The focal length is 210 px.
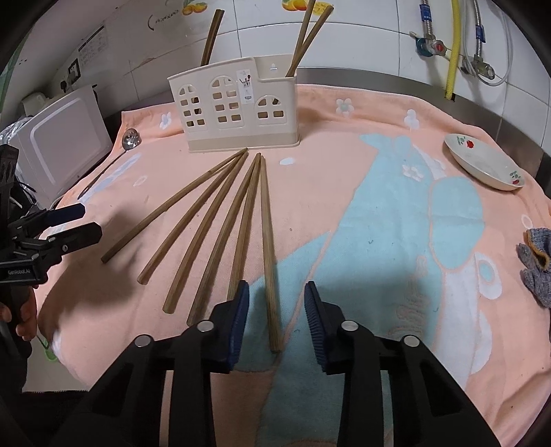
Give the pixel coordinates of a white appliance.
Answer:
(59, 138)

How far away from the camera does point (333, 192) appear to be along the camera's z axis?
0.21 meters

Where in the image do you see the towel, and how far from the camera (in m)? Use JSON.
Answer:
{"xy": [379, 113], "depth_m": 0.336}

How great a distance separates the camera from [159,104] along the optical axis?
408mm

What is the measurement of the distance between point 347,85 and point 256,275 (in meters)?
0.39

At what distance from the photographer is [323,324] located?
0.263ft

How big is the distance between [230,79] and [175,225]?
0.676 ft

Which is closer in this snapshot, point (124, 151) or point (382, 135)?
point (382, 135)

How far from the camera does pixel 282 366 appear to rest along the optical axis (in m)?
0.11

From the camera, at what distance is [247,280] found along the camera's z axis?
151mm

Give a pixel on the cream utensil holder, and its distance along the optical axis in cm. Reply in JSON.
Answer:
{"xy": [238, 113], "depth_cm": 26.7}

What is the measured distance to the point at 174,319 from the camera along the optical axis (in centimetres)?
13.2

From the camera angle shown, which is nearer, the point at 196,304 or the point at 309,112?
the point at 196,304

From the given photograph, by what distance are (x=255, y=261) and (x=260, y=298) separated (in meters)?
0.03

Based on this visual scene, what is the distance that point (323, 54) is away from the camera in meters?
0.30

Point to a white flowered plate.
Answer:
(482,162)

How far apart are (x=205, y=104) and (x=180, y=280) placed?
253 millimetres

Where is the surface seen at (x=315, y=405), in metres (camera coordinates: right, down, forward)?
(0.023, 0.095, 0.088)

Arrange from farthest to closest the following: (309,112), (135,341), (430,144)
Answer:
(309,112)
(430,144)
(135,341)

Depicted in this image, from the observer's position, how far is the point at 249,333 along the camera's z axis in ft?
0.41

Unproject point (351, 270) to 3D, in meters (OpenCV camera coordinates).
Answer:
(0.057, 0.027, 0.147)

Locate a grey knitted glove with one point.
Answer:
(537, 265)
